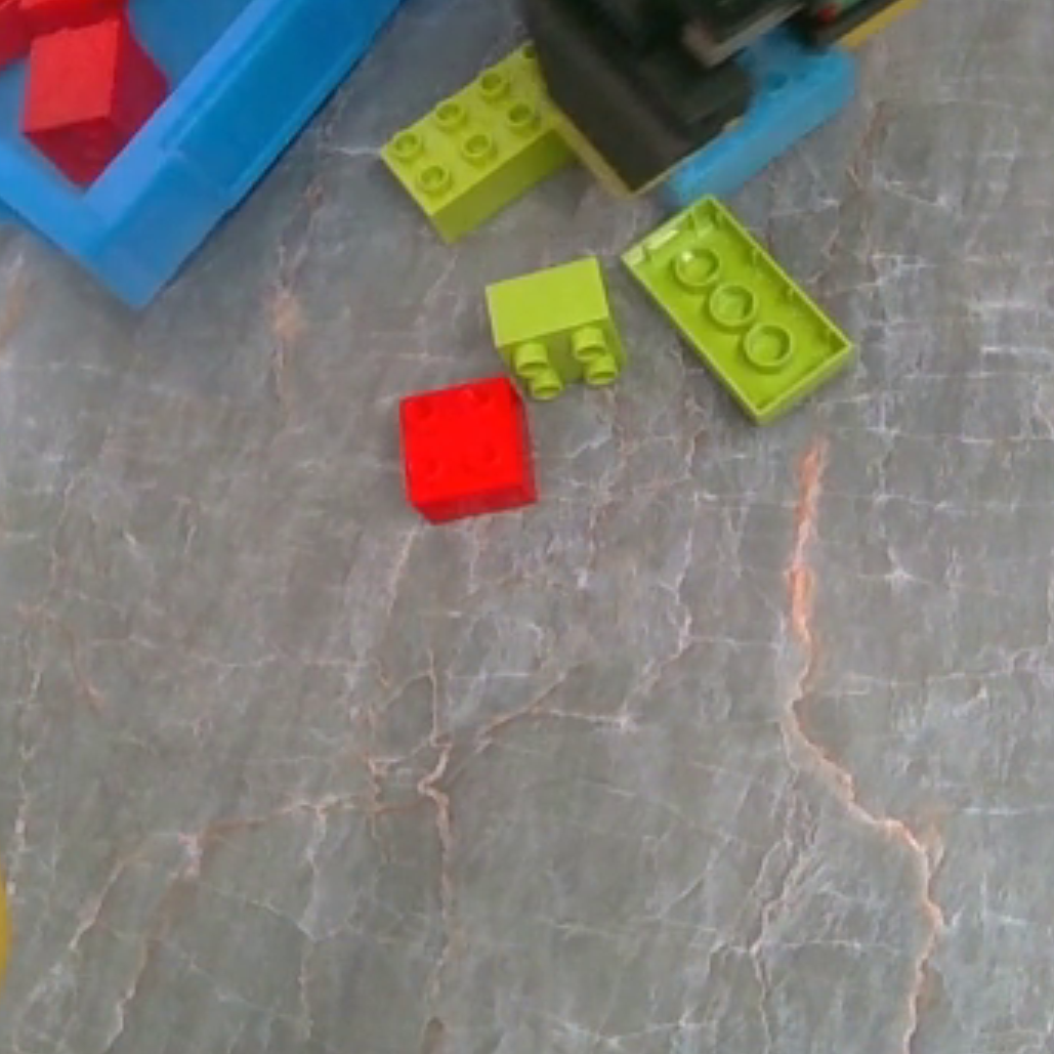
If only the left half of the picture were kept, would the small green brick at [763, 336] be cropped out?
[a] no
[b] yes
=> b
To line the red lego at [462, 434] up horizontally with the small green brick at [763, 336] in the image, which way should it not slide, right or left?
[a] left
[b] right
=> a
